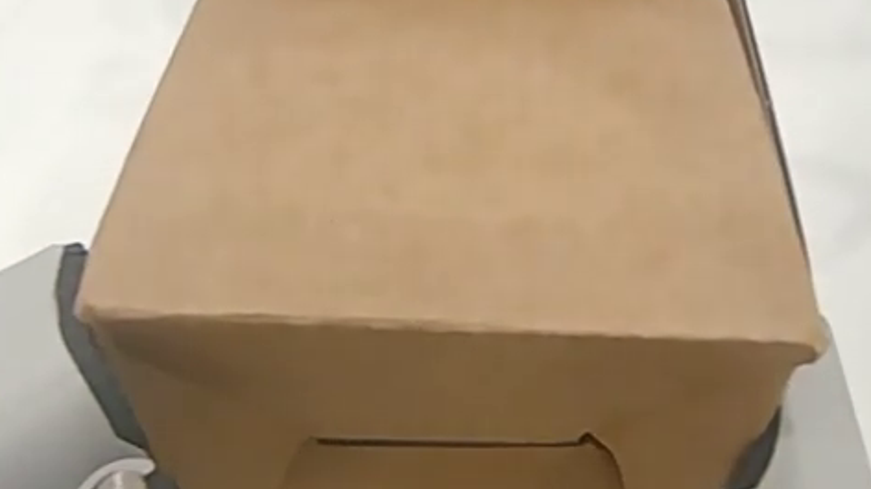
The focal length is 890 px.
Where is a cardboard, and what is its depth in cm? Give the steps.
Position in the image: (445, 290)
Endpoints: (98, 233), (801, 245)
Span in pixels = sqrt((801 - 98)^2 + (245 - 233)^2) = 703 px
True span ≈ 7.9 cm
Distance = focal length * true span / span in pixels = 890 * 7.9 / 703 = 10.0 cm
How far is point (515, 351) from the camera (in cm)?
9.2
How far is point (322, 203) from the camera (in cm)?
10.1
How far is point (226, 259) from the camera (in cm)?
9.6
